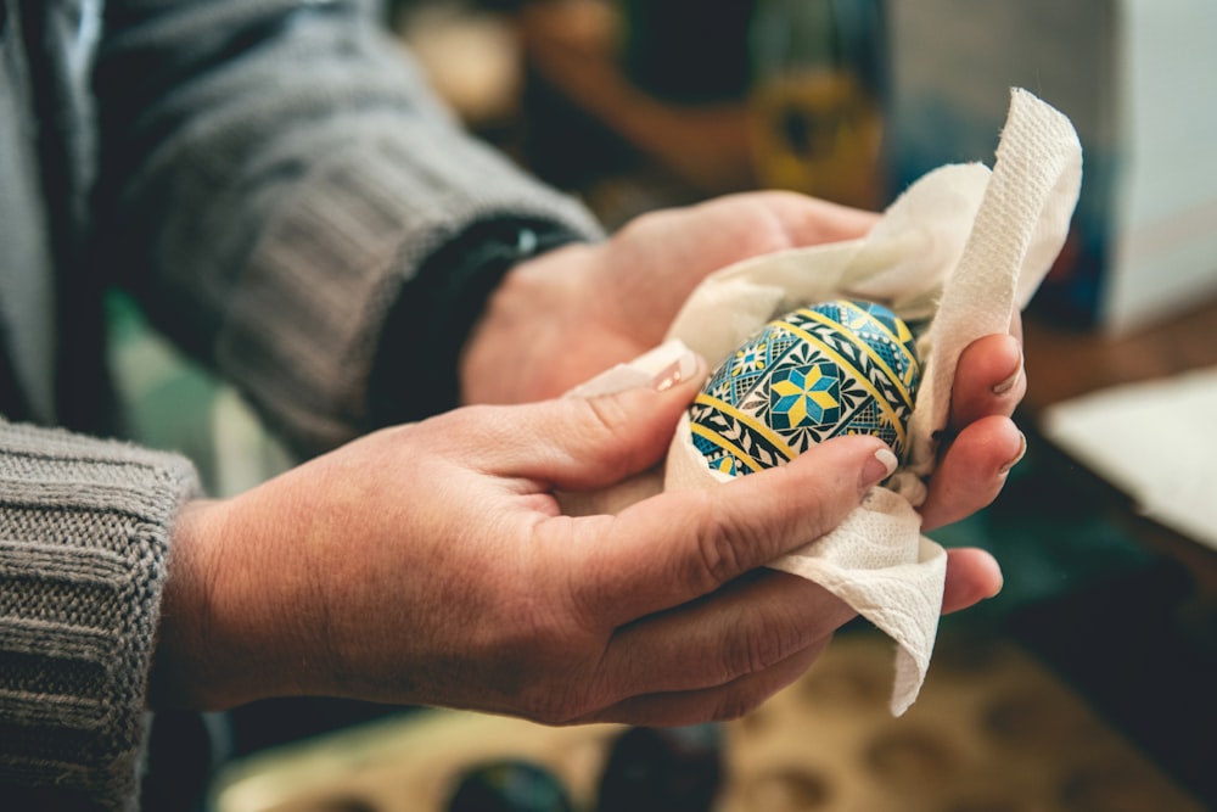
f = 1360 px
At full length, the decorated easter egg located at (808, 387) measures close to 6 cm.
